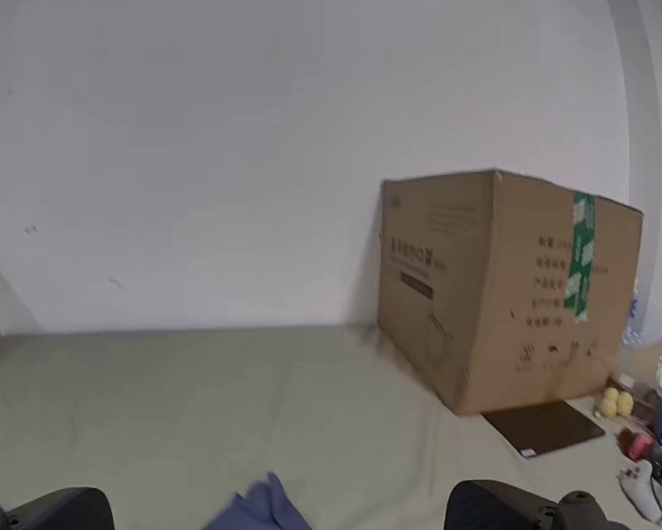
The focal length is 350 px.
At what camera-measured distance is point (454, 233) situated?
739mm

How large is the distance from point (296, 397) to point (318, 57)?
3.411 ft

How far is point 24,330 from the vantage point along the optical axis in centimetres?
97.6

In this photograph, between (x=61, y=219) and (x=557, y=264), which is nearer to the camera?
(x=557, y=264)

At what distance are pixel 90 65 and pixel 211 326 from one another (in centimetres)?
104.1

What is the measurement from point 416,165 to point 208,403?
99.8 cm

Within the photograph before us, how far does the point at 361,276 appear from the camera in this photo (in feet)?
4.01

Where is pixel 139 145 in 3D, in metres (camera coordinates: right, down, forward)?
(-0.604, -0.416, 0.994)

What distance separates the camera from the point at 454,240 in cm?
74.2

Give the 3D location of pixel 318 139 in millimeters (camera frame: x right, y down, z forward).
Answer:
(-34, -412, 1108)

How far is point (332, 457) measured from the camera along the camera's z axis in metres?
0.53

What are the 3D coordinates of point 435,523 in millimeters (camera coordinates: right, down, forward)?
(161, 352, 387)

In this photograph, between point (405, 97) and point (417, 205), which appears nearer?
point (417, 205)

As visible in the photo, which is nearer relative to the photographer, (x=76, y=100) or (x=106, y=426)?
(x=106, y=426)

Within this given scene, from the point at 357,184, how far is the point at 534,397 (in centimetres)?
82.7

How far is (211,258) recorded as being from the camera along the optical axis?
3.626 feet

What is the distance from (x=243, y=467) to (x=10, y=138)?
1.36 meters

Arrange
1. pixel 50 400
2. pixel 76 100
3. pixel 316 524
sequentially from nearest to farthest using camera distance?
pixel 316 524, pixel 50 400, pixel 76 100

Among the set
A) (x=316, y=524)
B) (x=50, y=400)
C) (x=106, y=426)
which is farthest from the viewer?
(x=50, y=400)

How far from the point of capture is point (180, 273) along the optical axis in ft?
3.58

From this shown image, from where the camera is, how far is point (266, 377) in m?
0.80

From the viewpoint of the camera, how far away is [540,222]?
620 millimetres

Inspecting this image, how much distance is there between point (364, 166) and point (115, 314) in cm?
100.3
